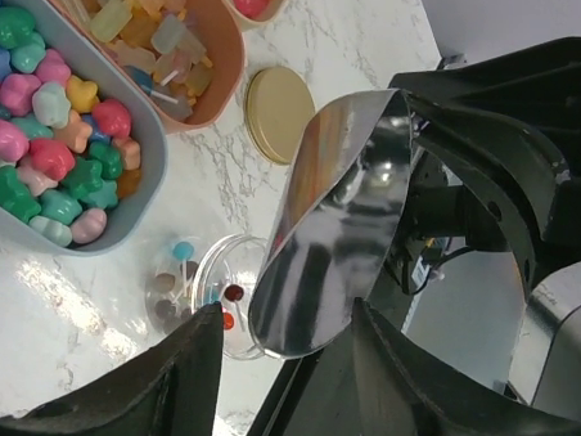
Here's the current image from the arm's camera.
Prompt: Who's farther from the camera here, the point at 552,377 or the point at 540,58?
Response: the point at 540,58

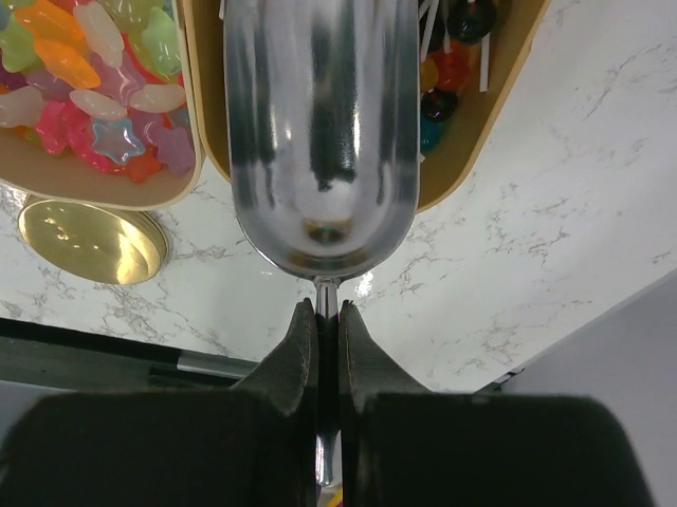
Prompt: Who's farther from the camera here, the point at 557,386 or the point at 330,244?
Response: the point at 557,386

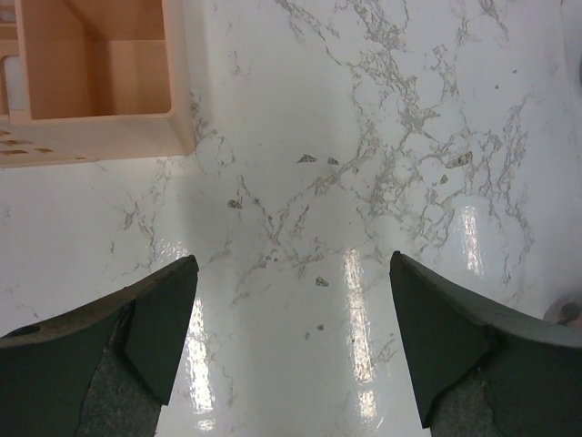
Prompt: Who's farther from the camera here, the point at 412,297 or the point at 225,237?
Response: the point at 225,237

